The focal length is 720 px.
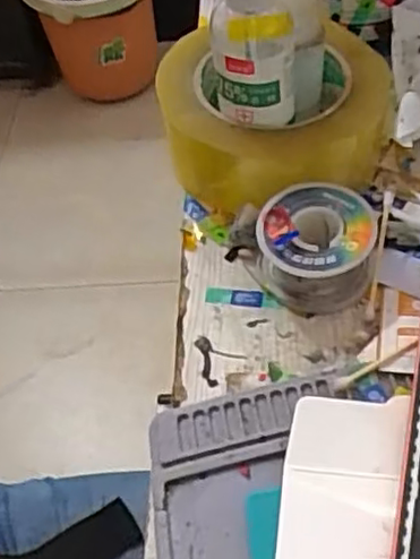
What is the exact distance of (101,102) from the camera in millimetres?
1659

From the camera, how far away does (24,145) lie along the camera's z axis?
160.7 centimetres

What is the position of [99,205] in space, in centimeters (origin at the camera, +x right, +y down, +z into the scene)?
(-21.7, -14.7, 144.5)

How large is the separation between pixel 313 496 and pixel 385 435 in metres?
0.04

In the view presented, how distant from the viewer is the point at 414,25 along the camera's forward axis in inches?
15.37

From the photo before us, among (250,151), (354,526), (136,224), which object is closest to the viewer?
(354,526)

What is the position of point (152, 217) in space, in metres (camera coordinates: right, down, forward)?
(-0.107, -0.117, 1.372)

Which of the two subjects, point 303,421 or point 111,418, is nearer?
point 303,421

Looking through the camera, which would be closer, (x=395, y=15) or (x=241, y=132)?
(x=241, y=132)

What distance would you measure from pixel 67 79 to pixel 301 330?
1.45m

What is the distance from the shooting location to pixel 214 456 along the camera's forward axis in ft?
0.97

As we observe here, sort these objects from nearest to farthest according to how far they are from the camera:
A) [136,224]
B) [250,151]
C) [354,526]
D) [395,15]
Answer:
1. [354,526]
2. [250,151]
3. [395,15]
4. [136,224]

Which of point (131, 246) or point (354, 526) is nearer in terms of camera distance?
point (354, 526)

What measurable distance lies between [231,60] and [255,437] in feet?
0.55

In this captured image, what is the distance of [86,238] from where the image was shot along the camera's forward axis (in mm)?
1415

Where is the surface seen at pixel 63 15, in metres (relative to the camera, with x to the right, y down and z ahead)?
(-0.283, -0.513, 1.396)

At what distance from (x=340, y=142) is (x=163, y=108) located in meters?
0.09

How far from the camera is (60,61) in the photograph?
1617 millimetres

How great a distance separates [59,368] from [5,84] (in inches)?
30.70

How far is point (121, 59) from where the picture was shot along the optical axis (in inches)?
59.74

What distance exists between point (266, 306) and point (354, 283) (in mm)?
43

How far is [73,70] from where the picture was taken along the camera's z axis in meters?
1.62

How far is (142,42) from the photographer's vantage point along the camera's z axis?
4.992ft
